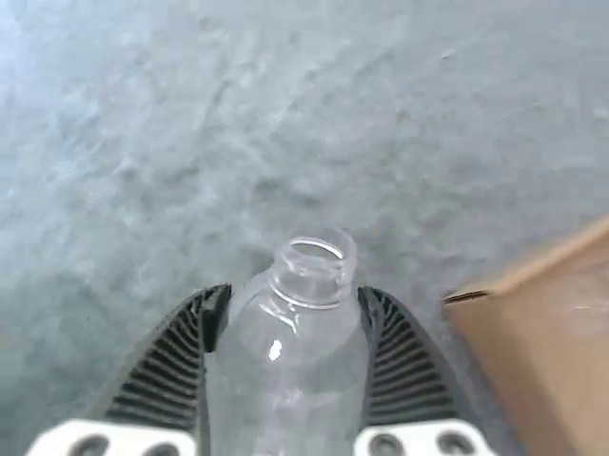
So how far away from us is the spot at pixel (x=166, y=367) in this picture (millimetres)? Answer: Somewhere near 93 mm.
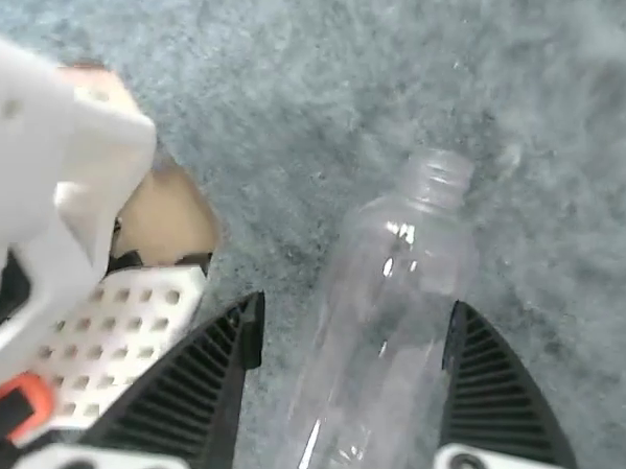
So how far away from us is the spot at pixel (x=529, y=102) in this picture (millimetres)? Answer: Somewhere near 154 mm.
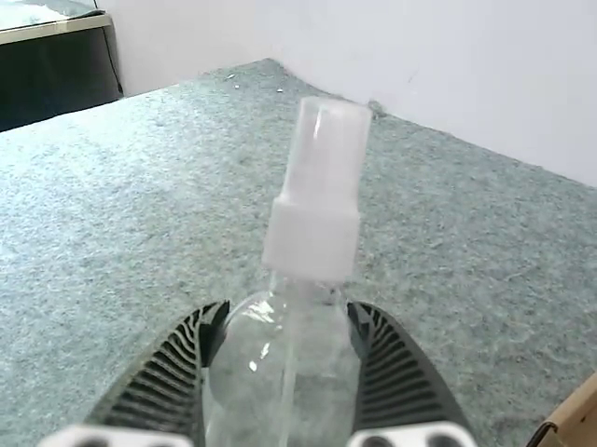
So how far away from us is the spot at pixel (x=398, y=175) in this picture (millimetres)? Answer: Somewhere near 460 mm.
